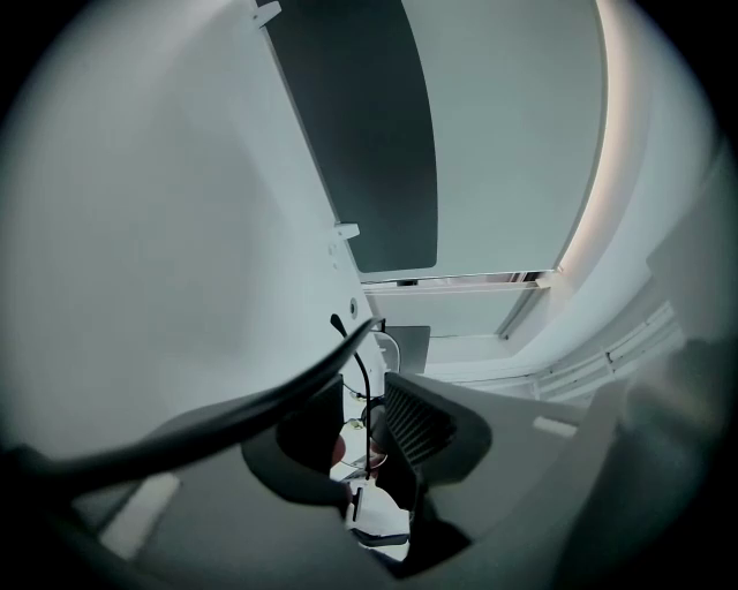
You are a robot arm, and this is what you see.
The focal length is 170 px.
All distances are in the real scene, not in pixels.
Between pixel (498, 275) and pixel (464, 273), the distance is 40 centimetres.
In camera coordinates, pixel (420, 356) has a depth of 100 centimetres.
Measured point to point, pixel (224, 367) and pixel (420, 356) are 102 centimetres apart.
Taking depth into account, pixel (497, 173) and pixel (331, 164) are 56 centimetres apart.
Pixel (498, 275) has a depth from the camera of 97 centimetres.
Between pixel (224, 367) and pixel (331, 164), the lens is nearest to pixel (224, 367).
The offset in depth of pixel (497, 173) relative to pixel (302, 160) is 17 centimetres.
